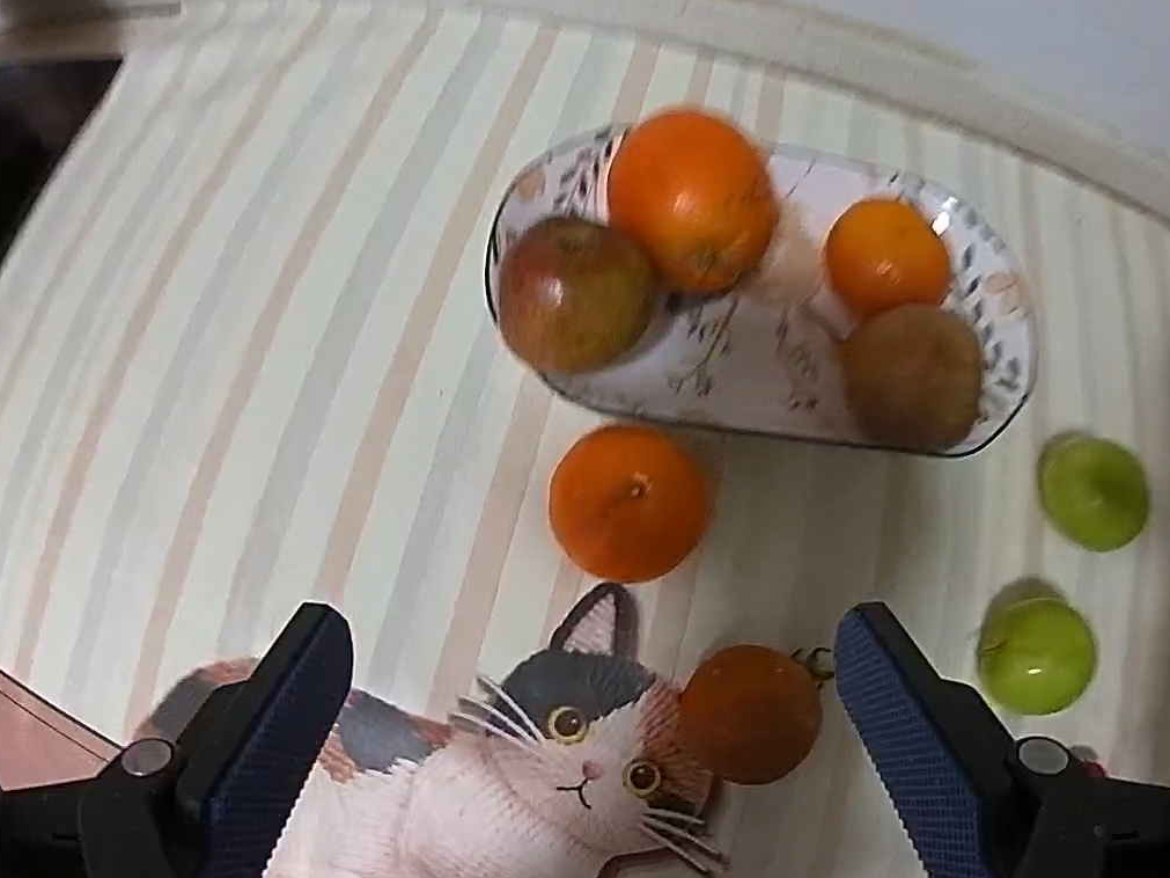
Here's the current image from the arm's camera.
Input: Is the loose orange at <630, 503> to the right of the oval plate at <1007, 306> or to the left of it, in the image?
[A] left
[B] right
Output: A
Input: Going by the image alone, is the oval plate at <1007, 306> on the right or the left of the darker persimmon-like fruit at <749, 714>?
[A] left
[B] right
Output: B
Input: Is the loose orange at <630, 503> under 100 mm wide?
[A] No
[B] Yes
Output: B
Input: Judging by the image, which way, down or up, should the loose orange at <630, 503> go to reach the darker persimmon-like fruit at <749, 714>?
[A] down
[B] up
Output: A
